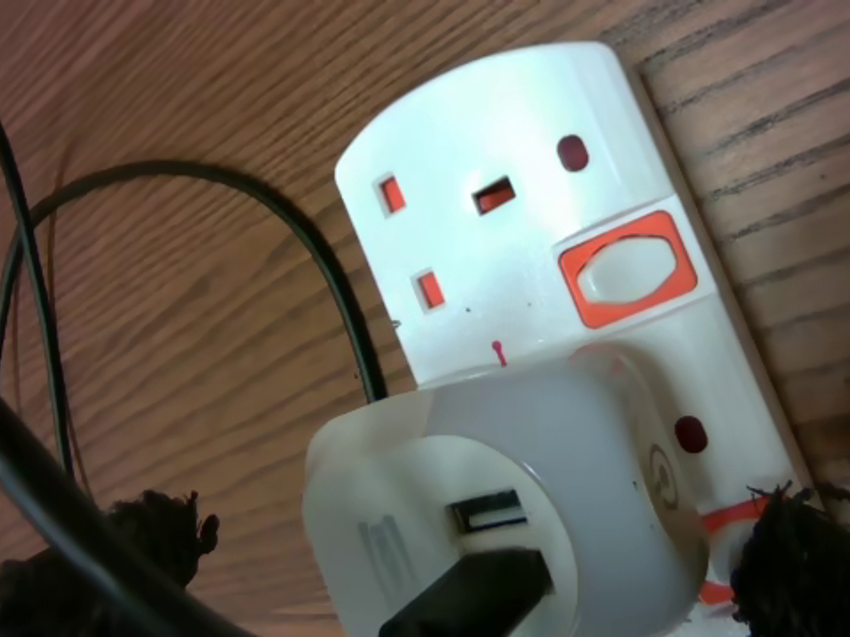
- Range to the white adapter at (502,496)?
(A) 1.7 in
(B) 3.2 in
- B
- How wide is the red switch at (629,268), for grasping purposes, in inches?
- 0.6 in
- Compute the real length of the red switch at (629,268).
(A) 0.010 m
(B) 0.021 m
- B
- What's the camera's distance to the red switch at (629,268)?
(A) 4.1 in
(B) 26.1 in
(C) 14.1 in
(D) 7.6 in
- A
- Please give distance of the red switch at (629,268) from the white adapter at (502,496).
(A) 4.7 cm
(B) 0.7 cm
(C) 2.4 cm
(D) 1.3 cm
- A
